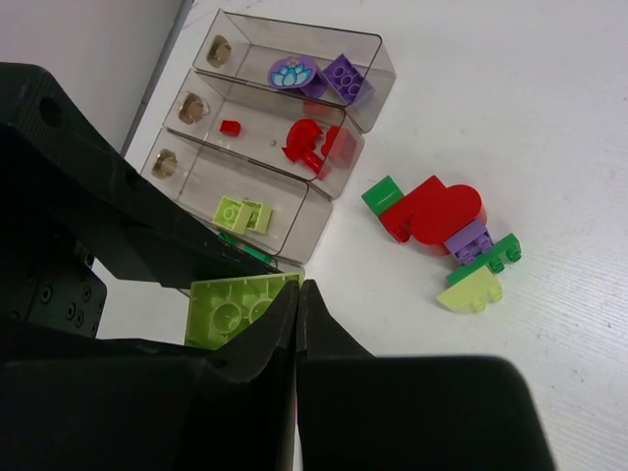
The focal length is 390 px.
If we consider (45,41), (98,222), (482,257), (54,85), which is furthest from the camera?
(45,41)

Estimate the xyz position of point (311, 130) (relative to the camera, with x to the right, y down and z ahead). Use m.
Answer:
(-0.005, -0.119, 0.426)

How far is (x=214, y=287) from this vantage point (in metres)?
0.162

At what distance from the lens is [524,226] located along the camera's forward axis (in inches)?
13.14

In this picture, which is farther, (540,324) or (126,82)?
(126,82)

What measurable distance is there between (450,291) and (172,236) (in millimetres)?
246

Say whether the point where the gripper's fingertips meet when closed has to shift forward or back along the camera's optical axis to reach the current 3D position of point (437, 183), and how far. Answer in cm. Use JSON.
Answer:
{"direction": "forward", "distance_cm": 19.1}

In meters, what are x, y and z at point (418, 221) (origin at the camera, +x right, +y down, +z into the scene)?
(0.089, -0.015, 0.336)

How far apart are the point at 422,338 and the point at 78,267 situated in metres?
0.291

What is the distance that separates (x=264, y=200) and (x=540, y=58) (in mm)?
313

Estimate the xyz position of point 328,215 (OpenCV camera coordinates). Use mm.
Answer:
(13, -24, 414)

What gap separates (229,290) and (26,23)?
1.905 ft

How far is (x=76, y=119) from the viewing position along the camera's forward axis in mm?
107

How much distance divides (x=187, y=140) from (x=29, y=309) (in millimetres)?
416

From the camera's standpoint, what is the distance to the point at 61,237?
128mm

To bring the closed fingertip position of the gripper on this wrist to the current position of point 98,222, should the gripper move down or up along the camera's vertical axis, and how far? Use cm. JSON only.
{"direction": "up", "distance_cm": 2.5}

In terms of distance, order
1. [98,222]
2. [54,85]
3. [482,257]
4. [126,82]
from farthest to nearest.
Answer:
[126,82] > [482,257] > [98,222] > [54,85]

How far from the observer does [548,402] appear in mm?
301

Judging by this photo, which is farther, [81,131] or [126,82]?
[126,82]

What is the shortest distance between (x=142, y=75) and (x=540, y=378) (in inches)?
28.56

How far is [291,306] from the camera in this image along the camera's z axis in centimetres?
11.3

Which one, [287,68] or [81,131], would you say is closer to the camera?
[81,131]

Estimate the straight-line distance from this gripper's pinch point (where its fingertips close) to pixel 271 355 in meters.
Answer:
0.071

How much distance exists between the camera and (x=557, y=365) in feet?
0.994

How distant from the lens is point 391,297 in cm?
37.2

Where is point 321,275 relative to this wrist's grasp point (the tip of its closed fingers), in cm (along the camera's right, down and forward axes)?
(1.1, 1.9, 25.9)

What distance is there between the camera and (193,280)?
6.55 inches
